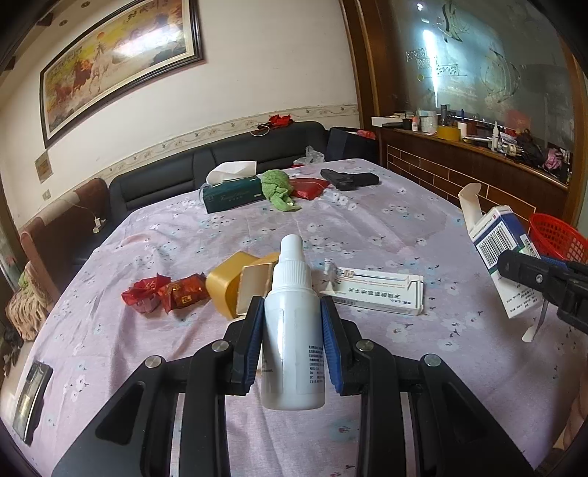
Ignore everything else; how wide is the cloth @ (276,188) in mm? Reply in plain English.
The span of the cloth @ (276,188) from edge to edge is 65 mm.

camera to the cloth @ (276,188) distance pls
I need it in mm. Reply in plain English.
Relative to the camera, the cloth @ (276,188) sits at a depth of 491 mm.

